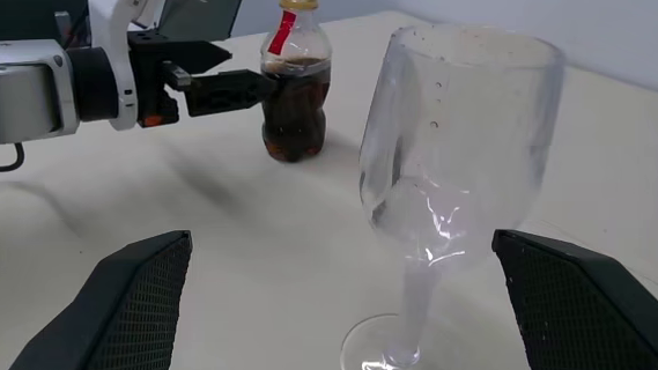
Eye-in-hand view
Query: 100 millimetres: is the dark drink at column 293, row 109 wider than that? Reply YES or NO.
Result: NO
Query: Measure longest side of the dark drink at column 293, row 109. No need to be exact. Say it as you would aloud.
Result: Ninety-five millimetres
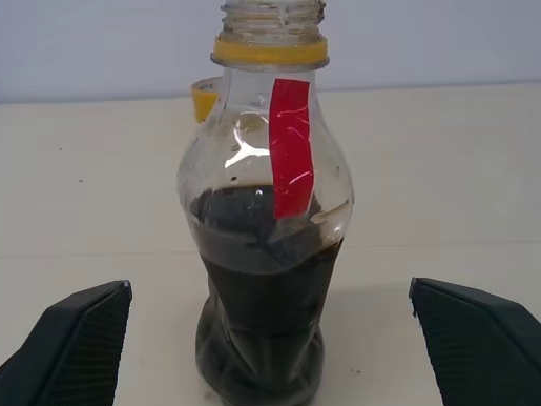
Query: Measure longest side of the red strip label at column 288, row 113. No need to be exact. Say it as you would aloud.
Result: Thirty-six millimetres
